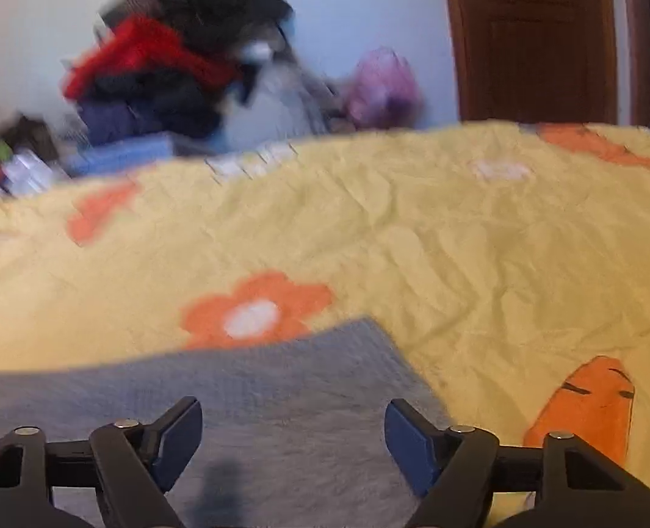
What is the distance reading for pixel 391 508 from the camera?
141 millimetres

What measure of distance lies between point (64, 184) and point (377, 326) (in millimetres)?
600

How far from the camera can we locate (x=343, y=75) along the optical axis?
207.9 cm

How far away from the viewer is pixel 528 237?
296 mm

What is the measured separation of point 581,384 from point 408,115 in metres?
1.929

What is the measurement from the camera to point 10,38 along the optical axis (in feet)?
6.646

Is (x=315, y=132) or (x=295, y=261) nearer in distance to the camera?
(x=295, y=261)

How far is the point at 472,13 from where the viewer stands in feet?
6.004

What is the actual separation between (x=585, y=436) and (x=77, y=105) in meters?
1.963

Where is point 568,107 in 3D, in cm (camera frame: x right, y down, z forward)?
(124.3, -81.5, 198.9)

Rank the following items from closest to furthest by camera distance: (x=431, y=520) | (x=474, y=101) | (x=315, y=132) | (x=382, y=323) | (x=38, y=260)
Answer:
(x=431, y=520), (x=382, y=323), (x=38, y=260), (x=315, y=132), (x=474, y=101)

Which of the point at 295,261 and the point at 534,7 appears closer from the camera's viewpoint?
the point at 295,261

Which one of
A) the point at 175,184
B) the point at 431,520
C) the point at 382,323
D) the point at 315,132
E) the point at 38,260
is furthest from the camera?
the point at 315,132

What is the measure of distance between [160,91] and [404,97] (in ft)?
3.330

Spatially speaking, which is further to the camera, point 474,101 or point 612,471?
point 474,101

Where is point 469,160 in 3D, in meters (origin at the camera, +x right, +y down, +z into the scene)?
(0.147, -0.106, 0.443)

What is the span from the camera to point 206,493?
0.521 ft

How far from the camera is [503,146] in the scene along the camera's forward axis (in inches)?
18.62

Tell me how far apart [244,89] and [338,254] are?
62.38 inches

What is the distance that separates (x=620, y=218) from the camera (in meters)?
0.300

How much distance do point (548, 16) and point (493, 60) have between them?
1.306 ft

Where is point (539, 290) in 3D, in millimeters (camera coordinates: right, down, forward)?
(124, 14, 243)

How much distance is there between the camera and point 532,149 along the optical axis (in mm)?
457
